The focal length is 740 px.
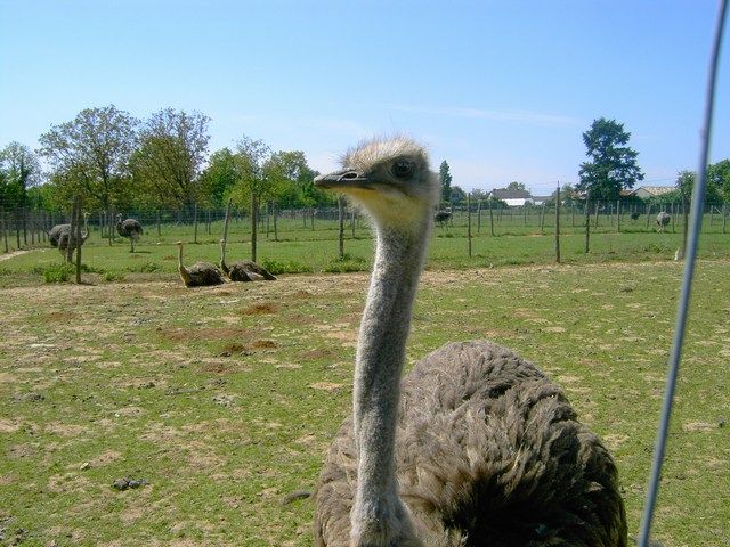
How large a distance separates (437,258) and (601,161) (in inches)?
1454

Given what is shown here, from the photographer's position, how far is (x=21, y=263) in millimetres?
19828

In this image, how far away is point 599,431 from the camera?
508cm

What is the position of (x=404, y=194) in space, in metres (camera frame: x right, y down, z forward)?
(0.13, -0.26, 2.45)

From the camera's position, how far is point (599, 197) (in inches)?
1991

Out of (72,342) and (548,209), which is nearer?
(72,342)

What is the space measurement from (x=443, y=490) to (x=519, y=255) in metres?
17.4

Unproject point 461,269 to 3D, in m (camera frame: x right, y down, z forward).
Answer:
(2.10, -0.09, 16.03)

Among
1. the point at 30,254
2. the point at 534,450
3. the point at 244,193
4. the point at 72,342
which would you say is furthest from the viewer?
the point at 244,193

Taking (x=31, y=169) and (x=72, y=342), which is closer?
(x=72, y=342)

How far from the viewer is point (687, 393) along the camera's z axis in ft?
19.6

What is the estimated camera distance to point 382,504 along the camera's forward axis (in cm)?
205

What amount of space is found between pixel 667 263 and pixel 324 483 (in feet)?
51.7

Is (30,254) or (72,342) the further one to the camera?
(30,254)

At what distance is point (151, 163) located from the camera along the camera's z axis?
45.3m

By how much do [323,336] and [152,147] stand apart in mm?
40103

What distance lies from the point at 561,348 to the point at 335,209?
32153mm

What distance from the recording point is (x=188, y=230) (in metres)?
35.9

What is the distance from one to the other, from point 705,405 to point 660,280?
816 centimetres

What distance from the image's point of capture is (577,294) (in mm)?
11578

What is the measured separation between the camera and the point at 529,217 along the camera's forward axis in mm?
42062

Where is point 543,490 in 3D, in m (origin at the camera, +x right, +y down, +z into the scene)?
(0.65, 0.79, 2.68)

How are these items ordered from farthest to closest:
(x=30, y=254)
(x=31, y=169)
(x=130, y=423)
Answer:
(x=31, y=169), (x=30, y=254), (x=130, y=423)
